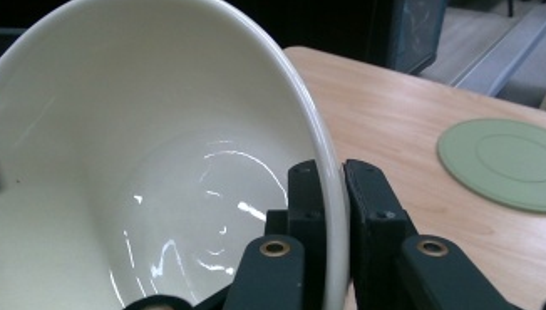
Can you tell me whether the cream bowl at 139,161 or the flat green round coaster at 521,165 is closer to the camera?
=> The cream bowl.
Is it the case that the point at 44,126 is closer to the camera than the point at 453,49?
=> Yes
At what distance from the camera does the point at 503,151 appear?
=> About 373 millimeters from the camera.
